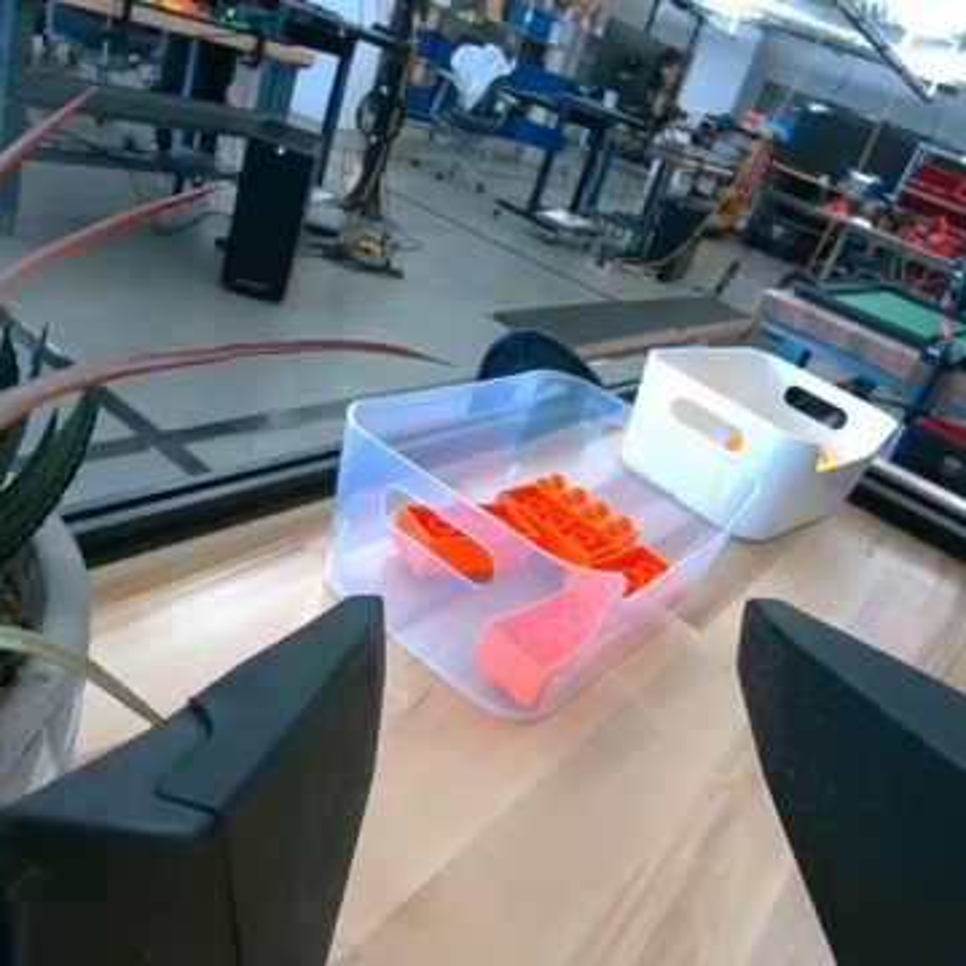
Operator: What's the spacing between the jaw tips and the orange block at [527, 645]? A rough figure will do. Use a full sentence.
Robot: Measured from the fingertips, the orange block at [527, 645] is 23 centimeters away.
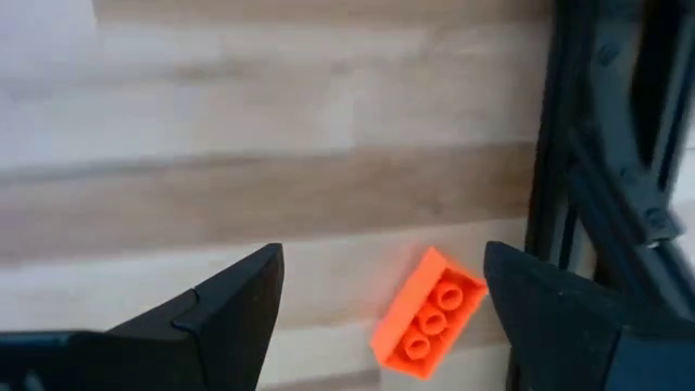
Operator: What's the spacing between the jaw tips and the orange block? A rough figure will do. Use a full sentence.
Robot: Measured from the fingertips, the orange block is 9 centimeters away.
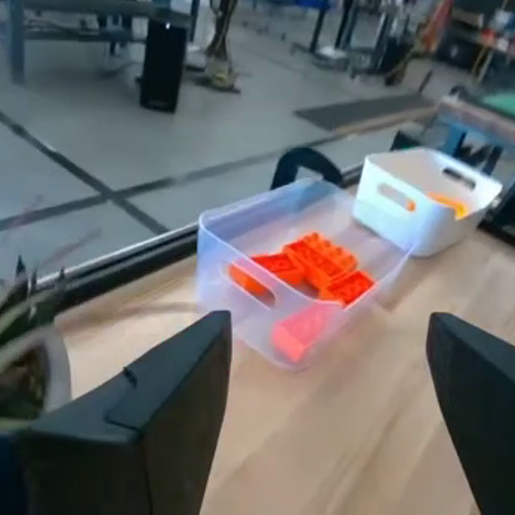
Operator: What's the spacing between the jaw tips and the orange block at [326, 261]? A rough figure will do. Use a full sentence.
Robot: Measured from the fingertips, the orange block at [326, 261] is 38 centimeters away.
